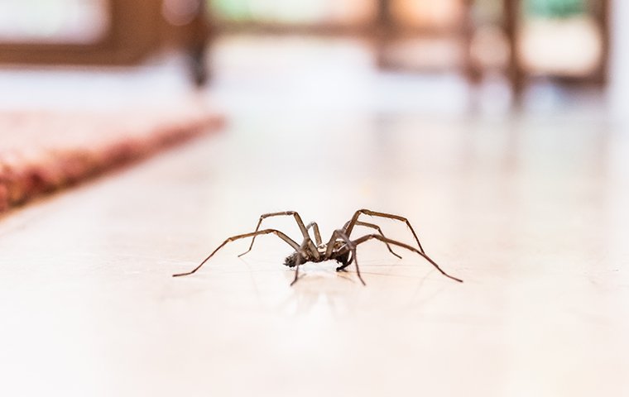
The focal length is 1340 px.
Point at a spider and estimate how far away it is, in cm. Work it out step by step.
Pixel: (332, 246)
Edges: (173, 276), (458, 279)
Size in the image = √((458 - 173)² + (279 - 276)²) = 285 px
Physical size ≈ 6.5 cm
Depth = focal length × physical size / size in the image = 1340 × 6.5 / 285 = 30.6 cm
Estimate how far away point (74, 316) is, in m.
0.275
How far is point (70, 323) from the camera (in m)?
0.269
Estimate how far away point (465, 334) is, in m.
0.264
